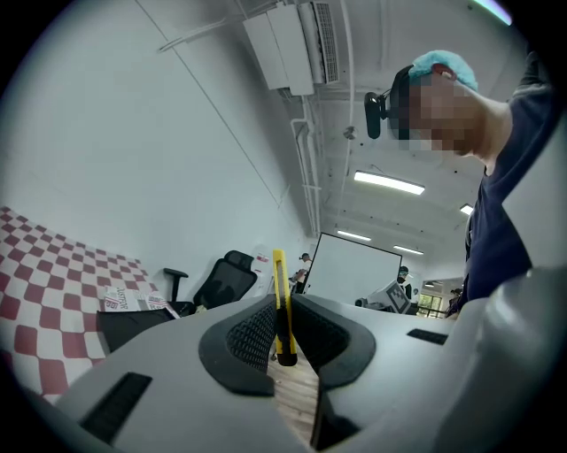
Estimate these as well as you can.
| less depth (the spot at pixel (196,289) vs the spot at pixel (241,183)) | The spot at pixel (196,289). |
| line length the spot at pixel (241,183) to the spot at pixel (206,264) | 3.2 feet. |
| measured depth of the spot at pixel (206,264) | 4.2 feet. |
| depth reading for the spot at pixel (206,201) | 3.7 feet. |
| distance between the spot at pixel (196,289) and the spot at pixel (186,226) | 2.3 feet. |
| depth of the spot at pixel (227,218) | 4.7 feet. |
